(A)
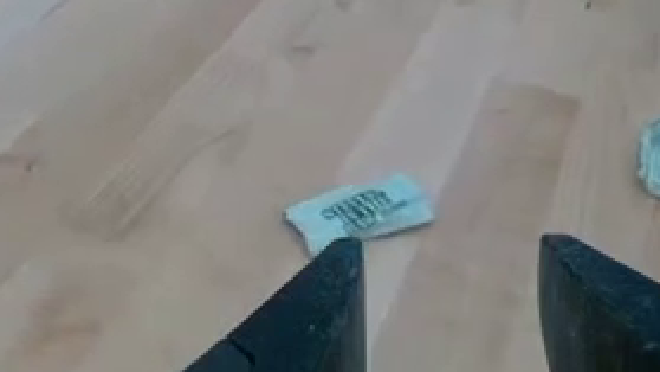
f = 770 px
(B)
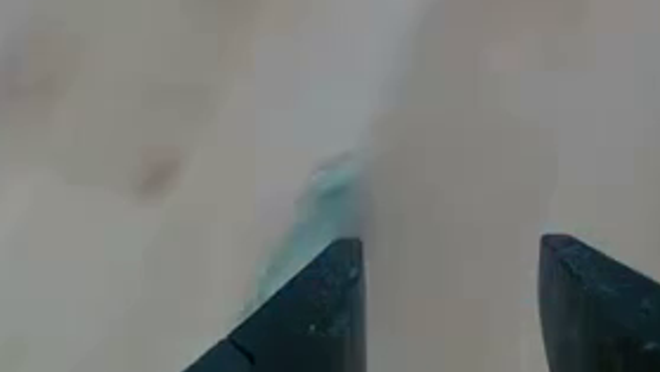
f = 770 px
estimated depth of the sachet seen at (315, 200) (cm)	20
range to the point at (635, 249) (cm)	18
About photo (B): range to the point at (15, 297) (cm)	20
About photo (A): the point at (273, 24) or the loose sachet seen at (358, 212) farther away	point at (273, 24)
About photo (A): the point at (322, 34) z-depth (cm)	43
